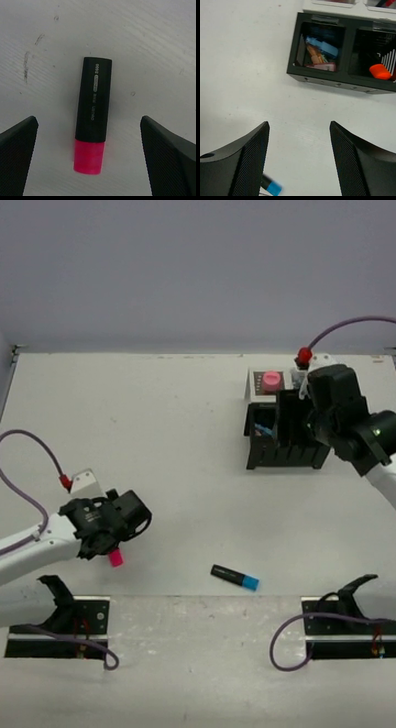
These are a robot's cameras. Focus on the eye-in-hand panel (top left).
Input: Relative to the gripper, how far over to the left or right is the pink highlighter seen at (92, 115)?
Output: Around 0.4cm to the right.
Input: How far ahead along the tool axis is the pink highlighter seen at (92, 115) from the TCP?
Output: Looks like 3.0cm.
